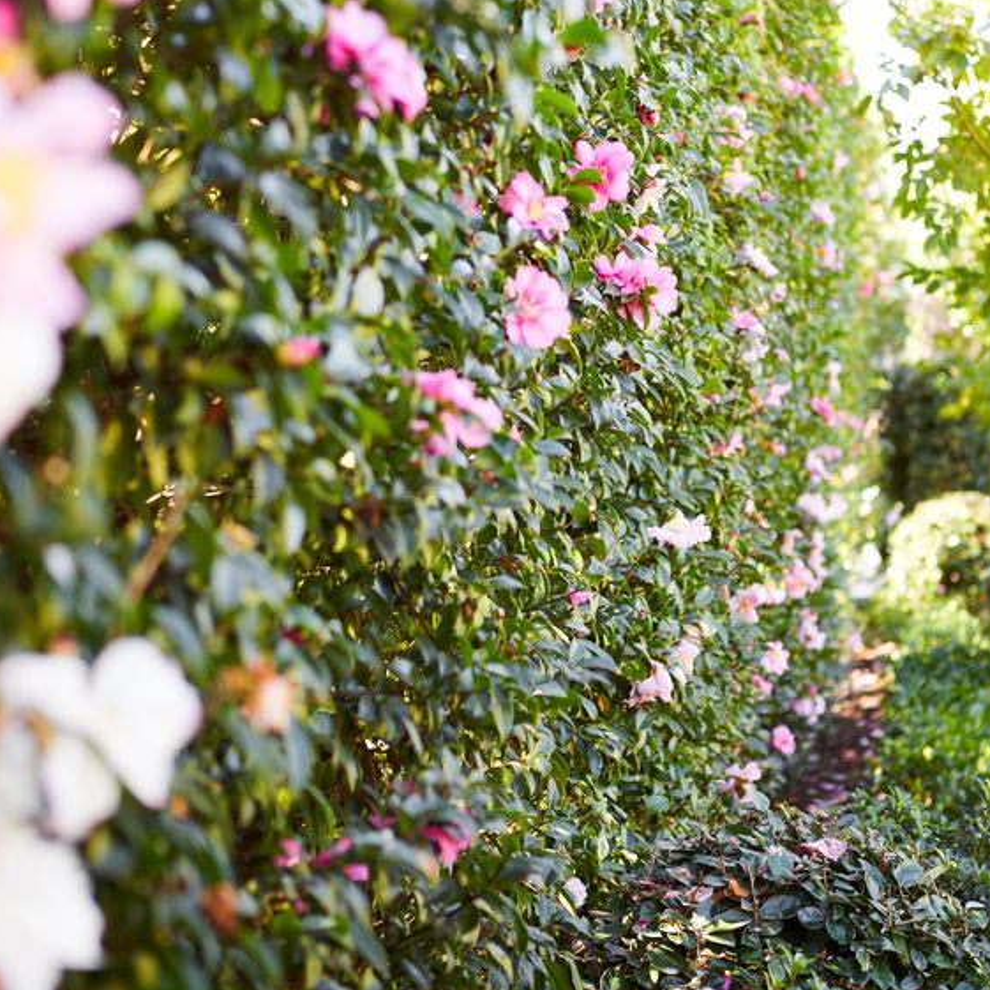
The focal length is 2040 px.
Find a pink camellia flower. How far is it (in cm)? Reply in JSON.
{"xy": [22, 186], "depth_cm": 65.6}
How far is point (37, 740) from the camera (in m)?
0.680
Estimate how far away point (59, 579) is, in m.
0.715
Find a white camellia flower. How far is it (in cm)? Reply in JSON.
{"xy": [22, 909], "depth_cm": 66.2}
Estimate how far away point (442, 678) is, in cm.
89.1
